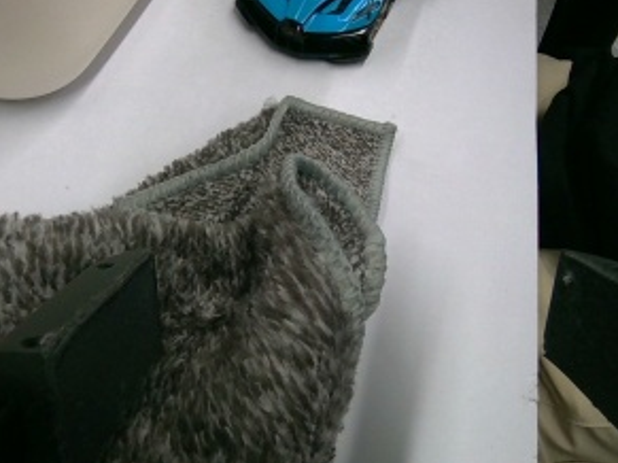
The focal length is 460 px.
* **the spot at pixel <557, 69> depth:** 37.0 cm
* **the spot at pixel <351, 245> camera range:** 11.3 cm
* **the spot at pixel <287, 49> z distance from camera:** 21.2 cm
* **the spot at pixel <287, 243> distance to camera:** 10.5 cm
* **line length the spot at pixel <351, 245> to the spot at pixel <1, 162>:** 14.4 cm
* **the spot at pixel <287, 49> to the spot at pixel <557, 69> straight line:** 26.7 cm
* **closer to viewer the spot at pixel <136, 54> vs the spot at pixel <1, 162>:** the spot at pixel <1, 162>
